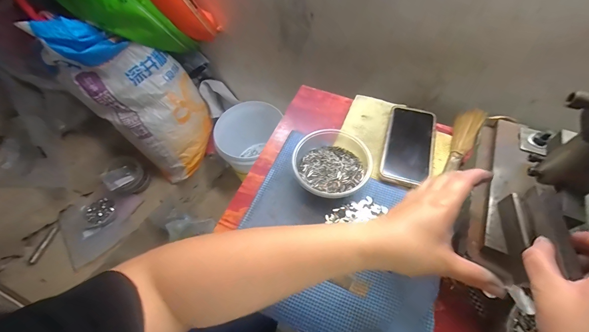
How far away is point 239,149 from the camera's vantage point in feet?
3.92

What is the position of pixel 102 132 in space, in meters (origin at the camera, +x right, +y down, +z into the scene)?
(-0.700, -0.121, 0.978)

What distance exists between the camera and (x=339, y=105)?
21.15 inches

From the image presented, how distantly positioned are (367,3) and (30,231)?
1.28 meters

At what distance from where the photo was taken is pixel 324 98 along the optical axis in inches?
21.49

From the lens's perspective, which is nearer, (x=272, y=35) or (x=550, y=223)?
(x=550, y=223)

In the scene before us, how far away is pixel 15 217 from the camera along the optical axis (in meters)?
0.91

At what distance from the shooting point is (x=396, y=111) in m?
0.48

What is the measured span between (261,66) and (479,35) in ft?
2.08

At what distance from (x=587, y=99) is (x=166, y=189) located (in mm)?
1096

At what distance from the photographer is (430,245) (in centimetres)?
24.2

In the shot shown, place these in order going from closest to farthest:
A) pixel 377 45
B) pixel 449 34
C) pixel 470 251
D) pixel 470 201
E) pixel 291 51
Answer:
pixel 470 251 → pixel 470 201 → pixel 449 34 → pixel 377 45 → pixel 291 51

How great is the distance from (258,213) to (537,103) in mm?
552

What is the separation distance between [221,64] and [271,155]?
0.76 meters

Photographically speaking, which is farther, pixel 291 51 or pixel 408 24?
pixel 291 51

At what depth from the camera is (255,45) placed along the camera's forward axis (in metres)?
0.88

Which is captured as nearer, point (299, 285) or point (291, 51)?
point (299, 285)

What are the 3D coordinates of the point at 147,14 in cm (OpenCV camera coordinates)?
(-38.9, -40.1, 71.2)

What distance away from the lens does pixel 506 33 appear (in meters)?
0.47

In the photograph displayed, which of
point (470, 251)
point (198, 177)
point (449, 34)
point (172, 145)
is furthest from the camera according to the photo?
point (198, 177)

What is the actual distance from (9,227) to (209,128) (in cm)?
73.9

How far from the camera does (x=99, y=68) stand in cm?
78.2

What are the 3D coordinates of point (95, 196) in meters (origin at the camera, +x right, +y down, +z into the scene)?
(-0.788, 0.119, 1.064)
